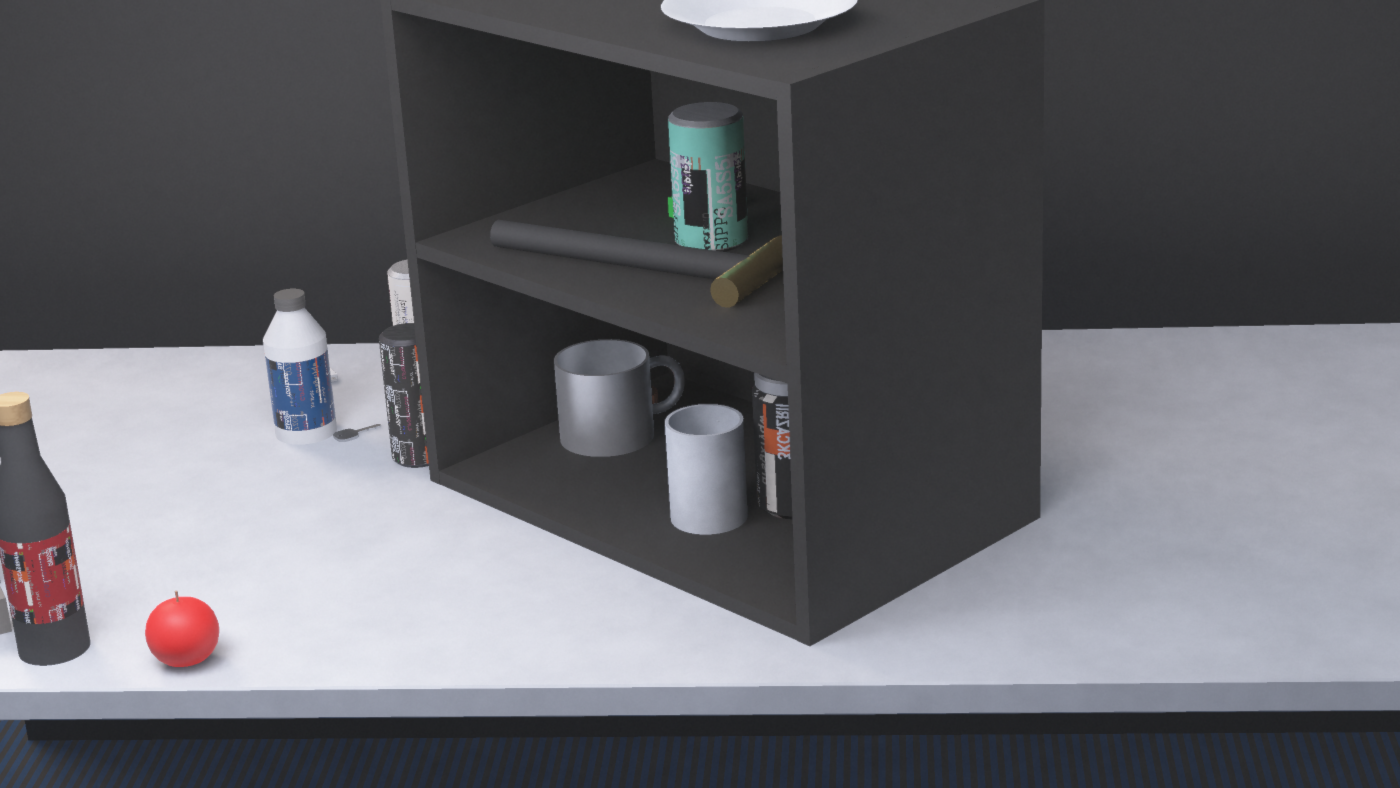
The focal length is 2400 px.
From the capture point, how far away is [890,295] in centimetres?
193.1

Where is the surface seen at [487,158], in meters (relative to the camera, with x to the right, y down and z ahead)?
(-0.198, -0.219, 2.231)

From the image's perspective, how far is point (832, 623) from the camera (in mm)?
1986

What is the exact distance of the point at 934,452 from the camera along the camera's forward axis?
202.7 centimetres

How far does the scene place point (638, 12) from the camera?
200.0 cm

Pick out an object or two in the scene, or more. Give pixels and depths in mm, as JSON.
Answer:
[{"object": "bottle", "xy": [298, 373], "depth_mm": 2365}]

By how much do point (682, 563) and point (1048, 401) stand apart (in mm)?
501

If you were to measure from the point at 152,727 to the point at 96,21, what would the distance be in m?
0.933

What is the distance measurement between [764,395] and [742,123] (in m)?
0.240

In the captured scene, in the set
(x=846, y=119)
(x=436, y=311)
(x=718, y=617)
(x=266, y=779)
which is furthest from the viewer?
(x=266, y=779)

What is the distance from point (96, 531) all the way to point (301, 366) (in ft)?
0.863

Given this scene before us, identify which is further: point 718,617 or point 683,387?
point 683,387

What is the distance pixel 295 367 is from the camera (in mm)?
2362

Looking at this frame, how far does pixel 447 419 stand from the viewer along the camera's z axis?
227.8cm

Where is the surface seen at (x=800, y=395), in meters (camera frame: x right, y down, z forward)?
(0.079, 0.001, 1.883)

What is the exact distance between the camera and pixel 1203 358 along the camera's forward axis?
97.74 inches

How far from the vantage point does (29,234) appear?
2830 millimetres

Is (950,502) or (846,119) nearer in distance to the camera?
(846,119)
